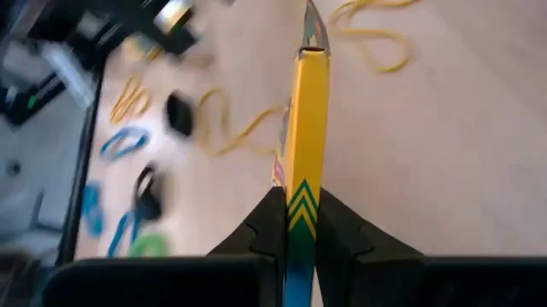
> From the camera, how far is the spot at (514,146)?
about 14.7cm
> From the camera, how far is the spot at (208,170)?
about 25.6cm
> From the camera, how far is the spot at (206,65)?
about 32.4cm
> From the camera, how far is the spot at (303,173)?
about 8.0cm
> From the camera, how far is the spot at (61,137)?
about 45.9cm
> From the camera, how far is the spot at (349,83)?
about 21.5cm
